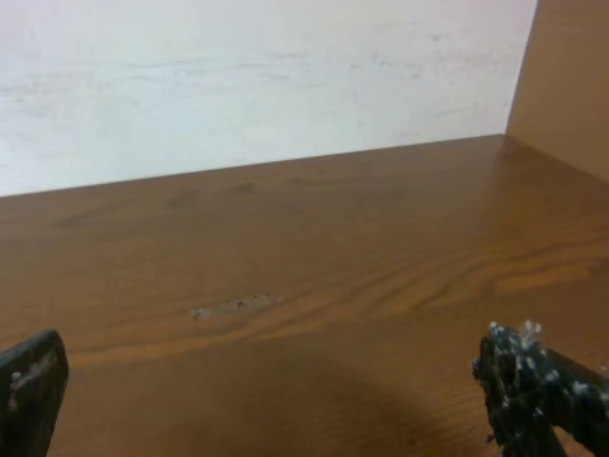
the point at (x=204, y=430) further than 5.7 inches from cam
(A) Yes (B) No
(A)
depth of the point at (x=98, y=116)
(A) 20.3 inches (B) 35.4 inches
(A)
what depth is the point at (x=275, y=183) at
(A) 47.1 inches (B) 22.2 inches
(B)
Distance of the point at (x=358, y=319) from the lens?
(A) 13.6 inches (B) 26.8 inches
(A)
What's the depth to the point at (x=51, y=107)?
(A) 19.4 inches (B) 33.2 inches (C) 11.4 inches
(A)
Need depth of the point at (x=24, y=29) from the camera.
(A) 9.2 inches (B) 17.6 inches
(B)
If I drew a straight line from the point at (x=24, y=29) to the point at (x=275, y=183), how long would it be?
(A) 4.4 inches (B) 7.9 inches (C) 2.5 inches (D) 13.9 inches
(D)
